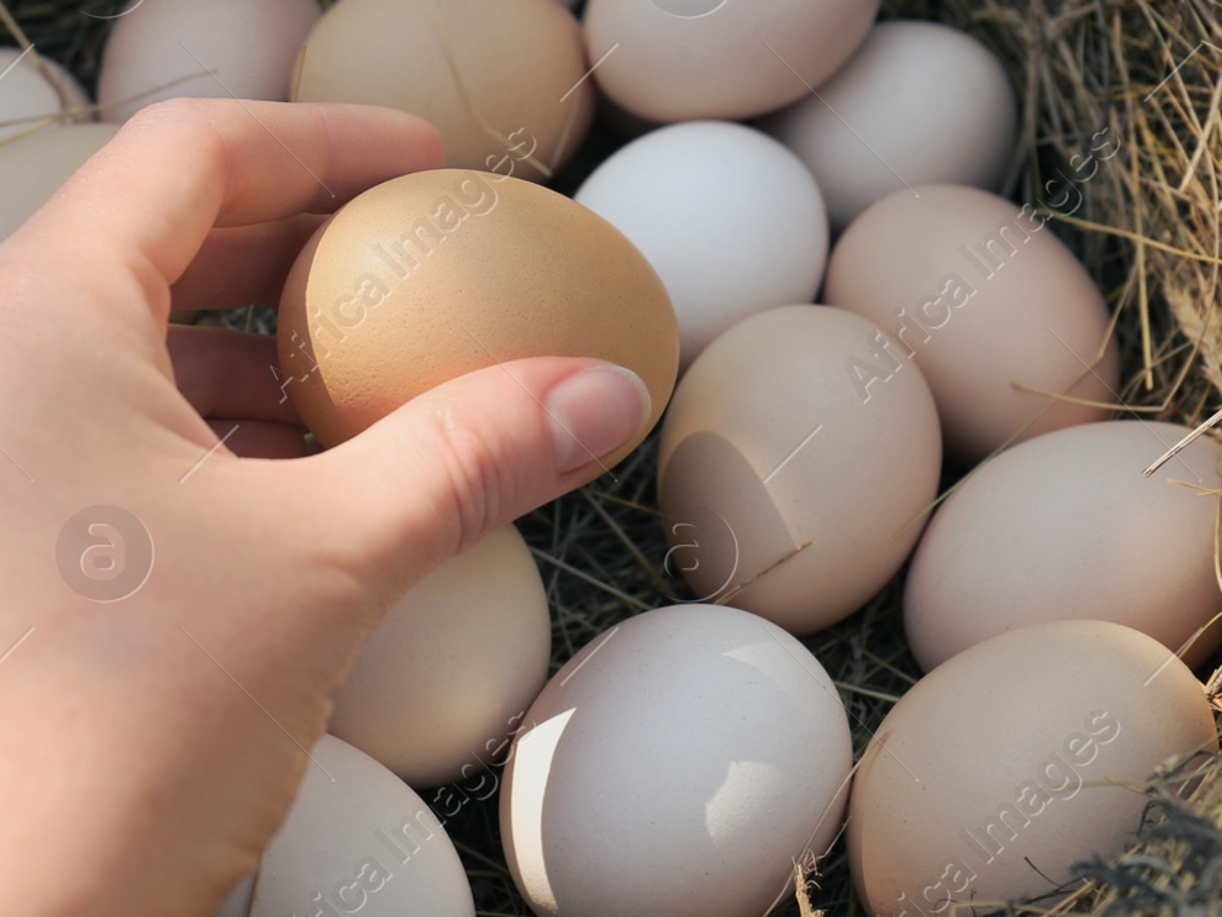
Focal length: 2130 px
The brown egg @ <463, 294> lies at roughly 29.4 centimetres from the camera.
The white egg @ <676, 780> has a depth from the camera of 30.1 centimetres.
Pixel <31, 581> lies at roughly 25.5 centimetres from the camera.
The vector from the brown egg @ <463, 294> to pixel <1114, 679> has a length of 10.5 centimetres.
